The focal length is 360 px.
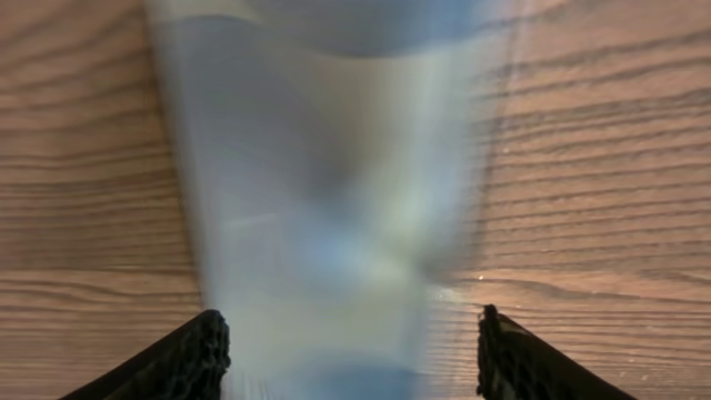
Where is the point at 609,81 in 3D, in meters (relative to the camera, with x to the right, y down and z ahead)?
(0.090, -0.042, 0.127)

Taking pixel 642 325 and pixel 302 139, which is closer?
pixel 302 139

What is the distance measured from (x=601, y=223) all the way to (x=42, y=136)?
0.222 meters

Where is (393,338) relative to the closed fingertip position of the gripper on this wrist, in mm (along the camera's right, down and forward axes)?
(19, 33, 80)

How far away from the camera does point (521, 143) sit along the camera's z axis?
13.6 cm

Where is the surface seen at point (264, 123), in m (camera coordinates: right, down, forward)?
(-0.033, -0.028, 0.131)

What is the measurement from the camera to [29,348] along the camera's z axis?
0.175m

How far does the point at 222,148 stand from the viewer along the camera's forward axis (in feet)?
0.443

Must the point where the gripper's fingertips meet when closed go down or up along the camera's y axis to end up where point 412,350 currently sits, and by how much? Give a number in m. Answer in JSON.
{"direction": "down", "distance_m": 0.040}

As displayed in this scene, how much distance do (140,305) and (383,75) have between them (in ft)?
0.483

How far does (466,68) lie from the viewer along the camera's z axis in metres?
0.124

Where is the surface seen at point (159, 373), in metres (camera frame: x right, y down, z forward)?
(-0.037, 0.033, 0.068)

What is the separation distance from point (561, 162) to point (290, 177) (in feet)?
0.345

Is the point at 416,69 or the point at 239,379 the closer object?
the point at 416,69

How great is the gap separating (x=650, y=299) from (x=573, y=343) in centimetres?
4.0

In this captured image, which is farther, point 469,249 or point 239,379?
point 239,379

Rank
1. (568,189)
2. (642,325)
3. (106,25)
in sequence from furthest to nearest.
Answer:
(642,325), (568,189), (106,25)

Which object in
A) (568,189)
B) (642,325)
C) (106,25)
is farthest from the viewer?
(642,325)

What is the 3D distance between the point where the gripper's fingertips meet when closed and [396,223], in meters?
0.061

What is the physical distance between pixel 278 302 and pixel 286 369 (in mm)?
43

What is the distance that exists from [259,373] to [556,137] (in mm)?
175

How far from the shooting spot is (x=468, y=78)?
0.126m

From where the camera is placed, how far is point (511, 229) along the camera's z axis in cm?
15.1

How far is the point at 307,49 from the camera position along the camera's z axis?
0.121 m

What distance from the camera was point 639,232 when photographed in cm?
15.2

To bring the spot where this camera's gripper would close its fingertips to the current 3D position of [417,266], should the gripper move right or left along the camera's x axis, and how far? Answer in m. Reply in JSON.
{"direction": "right", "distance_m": 0.027}

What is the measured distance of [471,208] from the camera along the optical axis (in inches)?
5.76
